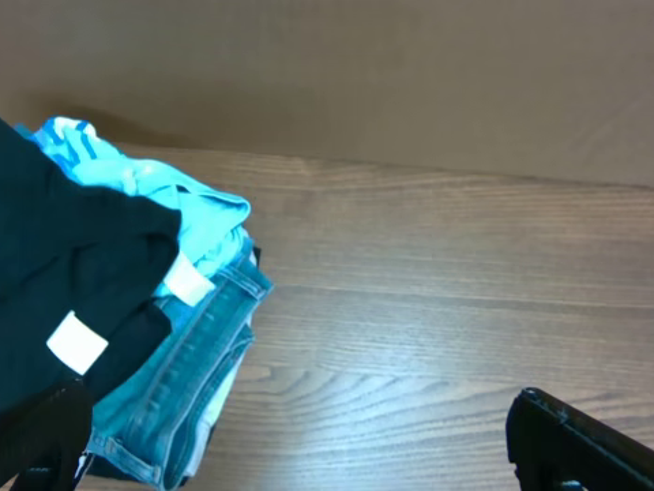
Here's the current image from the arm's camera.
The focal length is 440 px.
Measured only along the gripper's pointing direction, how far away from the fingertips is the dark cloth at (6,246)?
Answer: 8.1in
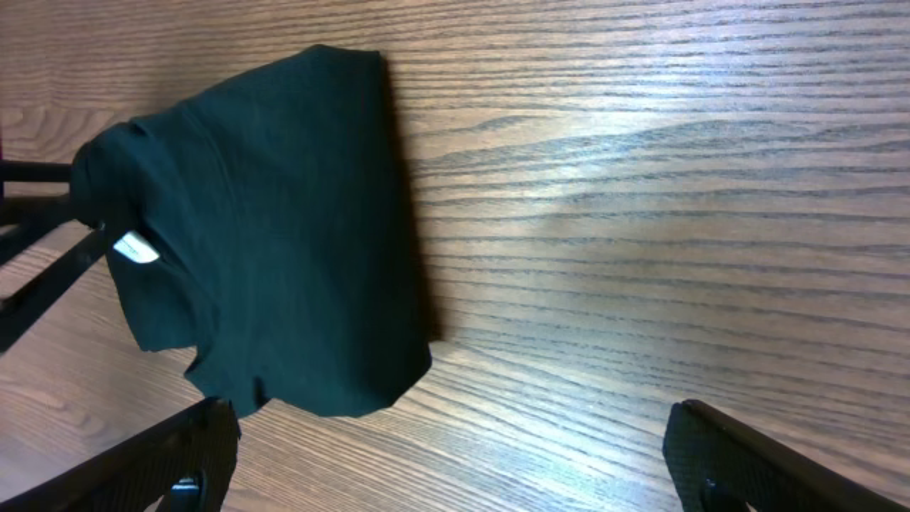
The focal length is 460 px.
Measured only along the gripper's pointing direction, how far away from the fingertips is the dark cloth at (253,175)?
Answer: 5.6in
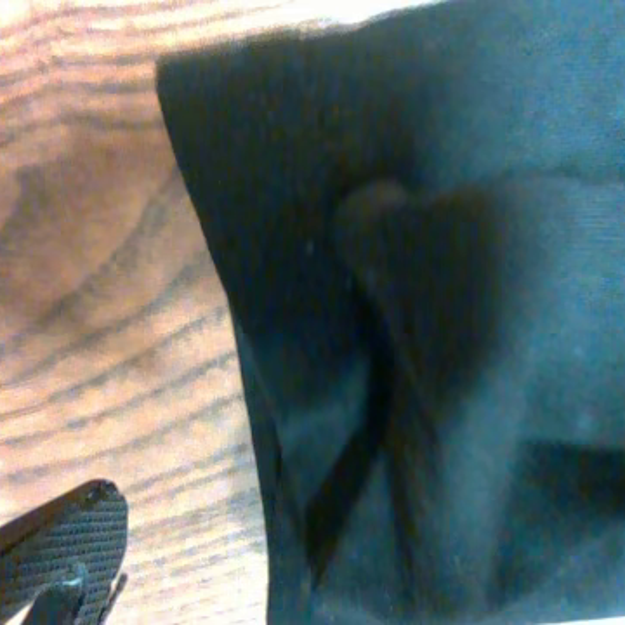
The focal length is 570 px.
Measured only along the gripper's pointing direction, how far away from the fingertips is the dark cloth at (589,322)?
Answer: 1.3in
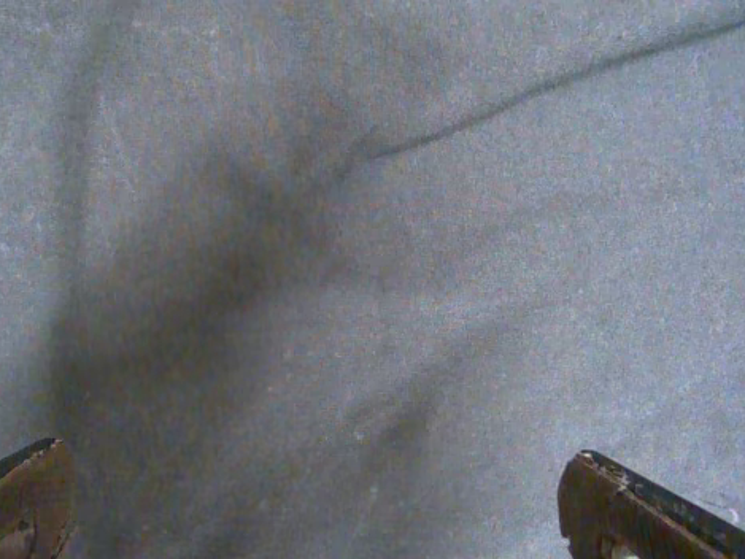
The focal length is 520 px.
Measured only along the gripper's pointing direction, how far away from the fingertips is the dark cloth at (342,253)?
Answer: 3.2in
